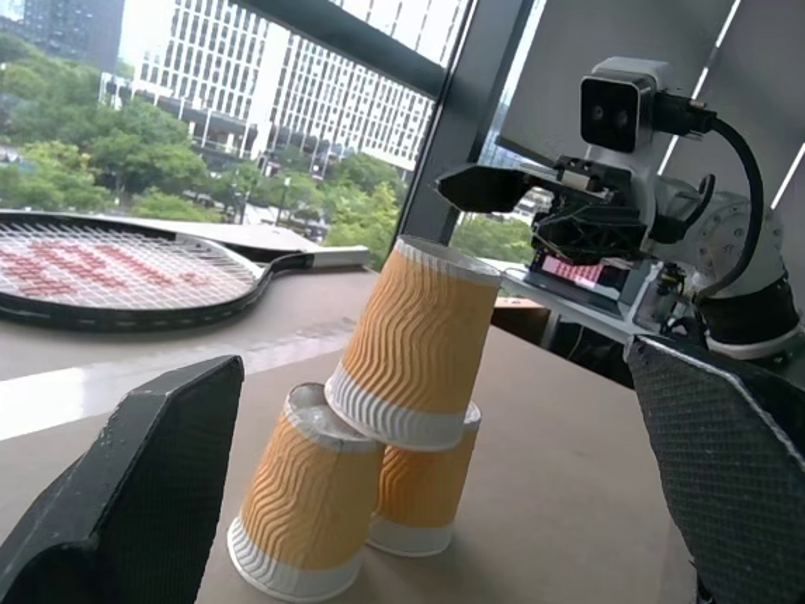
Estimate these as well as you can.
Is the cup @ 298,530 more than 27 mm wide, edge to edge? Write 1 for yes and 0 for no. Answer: 1
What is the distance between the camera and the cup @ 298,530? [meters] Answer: 0.253 m
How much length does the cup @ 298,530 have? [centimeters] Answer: 8.7 cm
